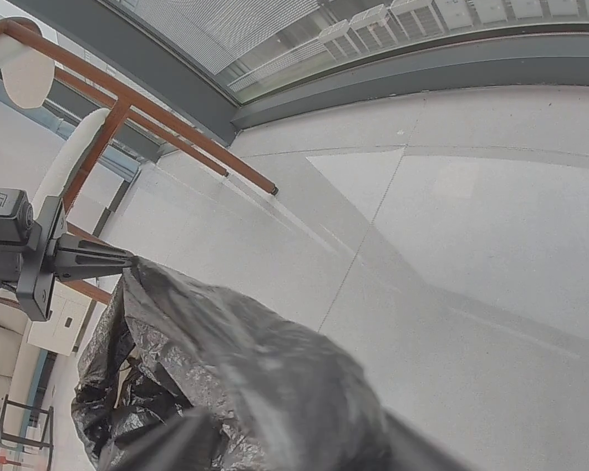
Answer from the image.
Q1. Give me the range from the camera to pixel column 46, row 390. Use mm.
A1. That's 2102mm.

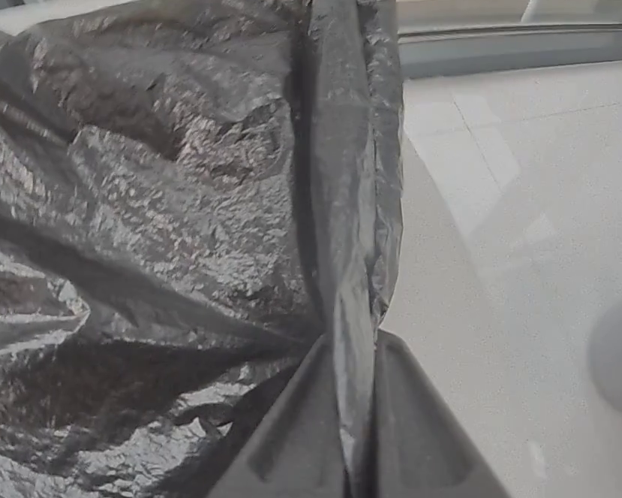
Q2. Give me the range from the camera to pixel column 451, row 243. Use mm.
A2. That's 586mm.

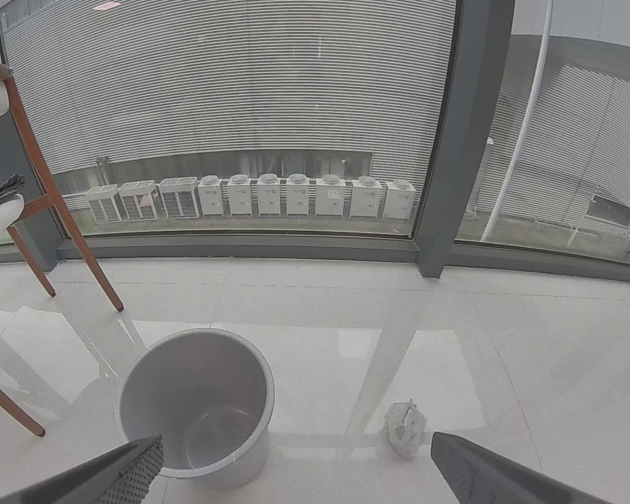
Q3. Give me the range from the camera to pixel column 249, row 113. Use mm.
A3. That's 789mm.

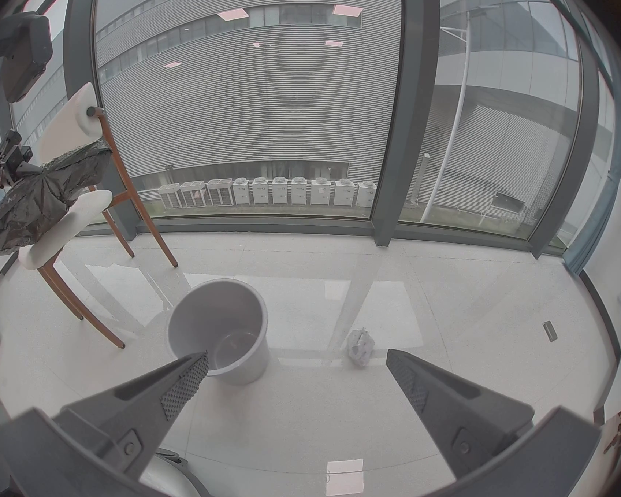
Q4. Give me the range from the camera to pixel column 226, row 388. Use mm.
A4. That's 413mm.

